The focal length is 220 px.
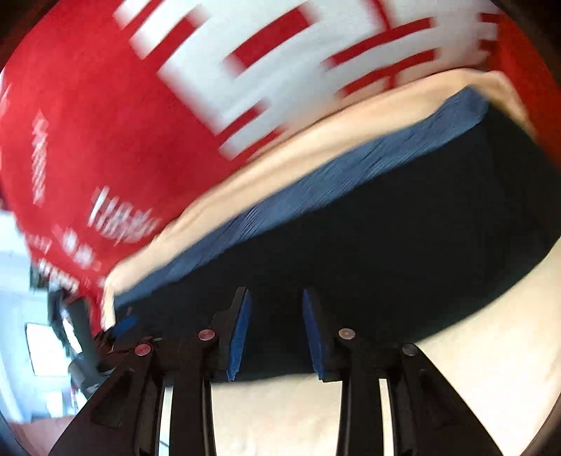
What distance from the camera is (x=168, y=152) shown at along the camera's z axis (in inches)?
8.84

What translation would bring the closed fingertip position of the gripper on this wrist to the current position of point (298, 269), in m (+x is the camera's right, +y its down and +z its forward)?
(0.018, -0.009, 0.051)

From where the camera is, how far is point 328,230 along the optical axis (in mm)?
172

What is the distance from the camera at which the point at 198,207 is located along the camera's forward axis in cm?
30.2

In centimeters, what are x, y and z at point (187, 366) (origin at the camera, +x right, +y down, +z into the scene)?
(-3.1, 4.6, 6.1)

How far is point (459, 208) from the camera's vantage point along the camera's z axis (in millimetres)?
113

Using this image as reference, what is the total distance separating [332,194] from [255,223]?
0.086 meters

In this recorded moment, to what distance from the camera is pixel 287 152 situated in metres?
0.214

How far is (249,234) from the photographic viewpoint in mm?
222

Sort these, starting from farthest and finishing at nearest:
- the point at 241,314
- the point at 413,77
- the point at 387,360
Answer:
1. the point at 413,77
2. the point at 241,314
3. the point at 387,360

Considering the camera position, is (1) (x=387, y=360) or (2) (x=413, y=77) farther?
(2) (x=413, y=77)

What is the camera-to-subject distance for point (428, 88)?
129mm

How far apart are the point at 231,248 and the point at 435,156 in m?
0.220

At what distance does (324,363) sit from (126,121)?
0.897 feet

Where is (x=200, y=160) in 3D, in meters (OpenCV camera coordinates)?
(-0.094, -0.095, 0.246)

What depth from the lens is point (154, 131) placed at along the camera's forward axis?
0.628 feet

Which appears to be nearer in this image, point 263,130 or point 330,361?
point 330,361

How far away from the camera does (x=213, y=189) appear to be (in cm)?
28.7

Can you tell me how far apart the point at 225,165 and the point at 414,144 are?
0.215 metres

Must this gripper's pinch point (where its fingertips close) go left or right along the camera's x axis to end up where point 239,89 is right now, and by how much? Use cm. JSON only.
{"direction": "left", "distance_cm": 3.5}

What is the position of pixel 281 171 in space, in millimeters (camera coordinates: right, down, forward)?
(6, -67, 214)

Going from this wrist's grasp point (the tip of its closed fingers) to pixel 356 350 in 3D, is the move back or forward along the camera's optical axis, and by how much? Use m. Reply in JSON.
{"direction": "back", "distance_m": 0.061}

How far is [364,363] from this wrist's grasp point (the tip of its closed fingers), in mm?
75

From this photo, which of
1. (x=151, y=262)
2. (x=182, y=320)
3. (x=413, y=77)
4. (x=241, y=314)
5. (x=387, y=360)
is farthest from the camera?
(x=151, y=262)

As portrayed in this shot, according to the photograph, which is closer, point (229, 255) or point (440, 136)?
point (440, 136)

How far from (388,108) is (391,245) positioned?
0.126m

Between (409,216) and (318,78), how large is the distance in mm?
149
